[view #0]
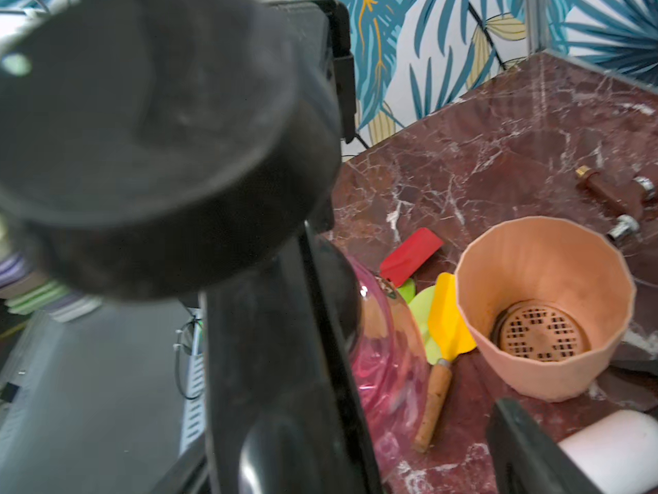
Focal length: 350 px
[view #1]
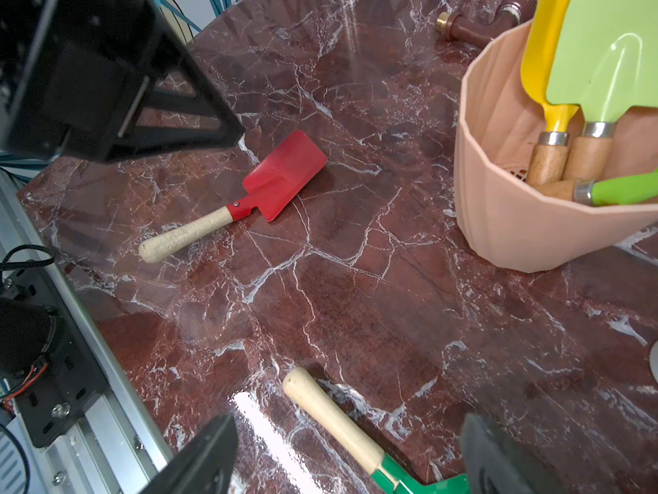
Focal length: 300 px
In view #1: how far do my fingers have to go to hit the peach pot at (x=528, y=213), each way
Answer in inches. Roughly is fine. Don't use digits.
right: four inches; up: one inch; forward: four inches

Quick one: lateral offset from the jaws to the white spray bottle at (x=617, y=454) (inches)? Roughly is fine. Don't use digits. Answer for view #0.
right: seven inches

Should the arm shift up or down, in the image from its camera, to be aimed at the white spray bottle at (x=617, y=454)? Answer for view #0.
down

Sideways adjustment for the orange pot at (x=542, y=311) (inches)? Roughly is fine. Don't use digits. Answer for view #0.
right: seven inches

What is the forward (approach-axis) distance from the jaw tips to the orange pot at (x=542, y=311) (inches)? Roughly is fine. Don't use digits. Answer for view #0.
nine inches

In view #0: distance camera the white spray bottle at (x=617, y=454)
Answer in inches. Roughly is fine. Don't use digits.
ten inches

